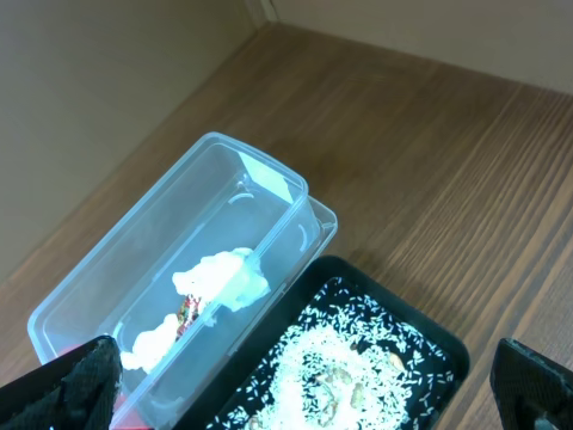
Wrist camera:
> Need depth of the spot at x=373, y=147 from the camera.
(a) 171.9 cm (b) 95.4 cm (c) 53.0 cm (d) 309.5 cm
c
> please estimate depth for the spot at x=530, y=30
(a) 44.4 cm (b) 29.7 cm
a
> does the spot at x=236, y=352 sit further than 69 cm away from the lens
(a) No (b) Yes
a
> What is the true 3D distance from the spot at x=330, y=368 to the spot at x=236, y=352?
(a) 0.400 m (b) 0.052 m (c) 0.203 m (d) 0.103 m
d
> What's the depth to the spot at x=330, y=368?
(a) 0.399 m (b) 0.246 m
a
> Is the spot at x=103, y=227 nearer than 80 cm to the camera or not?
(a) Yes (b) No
a
